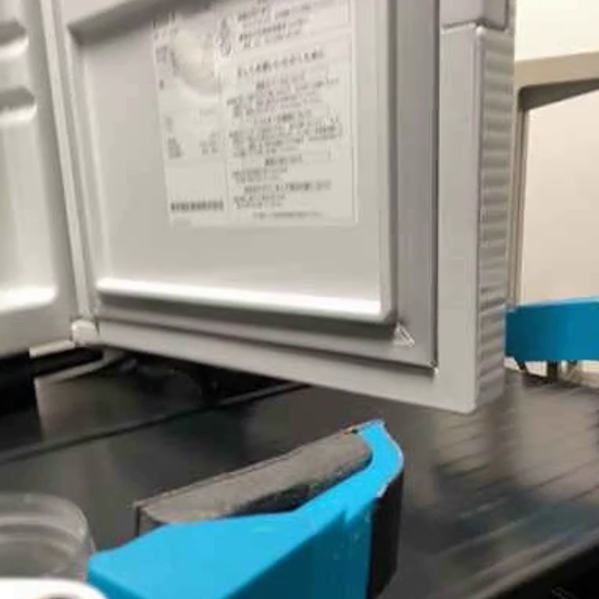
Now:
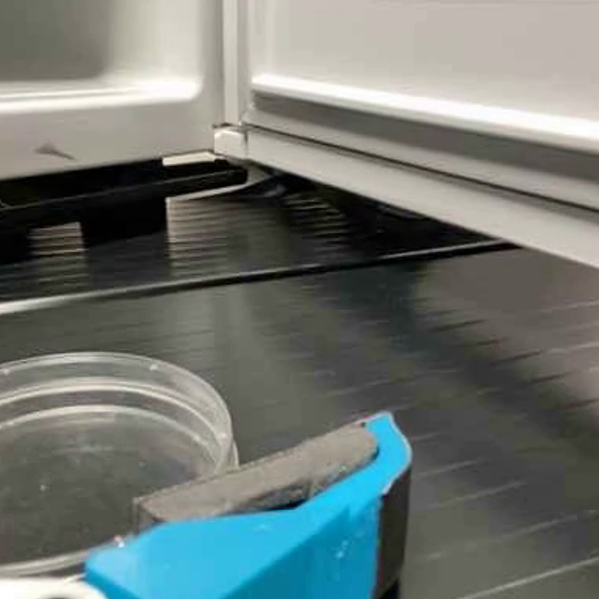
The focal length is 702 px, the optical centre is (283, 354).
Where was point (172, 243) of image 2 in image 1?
[43, 416]
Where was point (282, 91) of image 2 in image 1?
[118, 291]
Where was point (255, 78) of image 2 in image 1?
[99, 282]
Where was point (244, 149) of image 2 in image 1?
[97, 335]
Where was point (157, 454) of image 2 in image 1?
[33, 561]
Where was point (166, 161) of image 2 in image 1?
[33, 352]
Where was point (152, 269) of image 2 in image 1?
[26, 439]
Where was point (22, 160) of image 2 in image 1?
out of view
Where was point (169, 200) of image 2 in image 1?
[38, 383]
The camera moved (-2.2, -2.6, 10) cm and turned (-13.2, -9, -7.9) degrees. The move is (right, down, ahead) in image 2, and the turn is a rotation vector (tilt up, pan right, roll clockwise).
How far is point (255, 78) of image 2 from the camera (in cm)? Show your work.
Match in image 1: (99, 282)
Lens distortion: small
Corrected for the turn = (99, 282) rotated by (13.2, 9, 7.9) degrees = (230, 98)
Disparity in x = 230 - 255 = -25 px
Pixels from centre = 230 - 283 = -53 px
Depth = (focal length · move right - pixels from centre · move ahead) / disparity = (702 · (-2.2) - (-53) · 10) / (-25) = (-1544.4 - (-530)) / (-25) = -1014.4 / (-25) = 40.6 cm
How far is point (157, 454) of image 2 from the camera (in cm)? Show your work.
Match in image 1: (33, 561)
Lens distortion: small
Corrected for the turn = (33, 561) rotated by (13.2, 9, 7.9) degrees = (145, 363)
Disparity in y = 363 - 454 = -91 px
Pixels from centre = 363 - 354 = 9 px
Depth = (focal length · move down - pixels from centre · move ahead) / disparity = (702 · (-2.6) - 9 · 10) / (-91) = (-1825.2 - 90) / (-91) = -1915.2 / (-91) = 21.0 cm
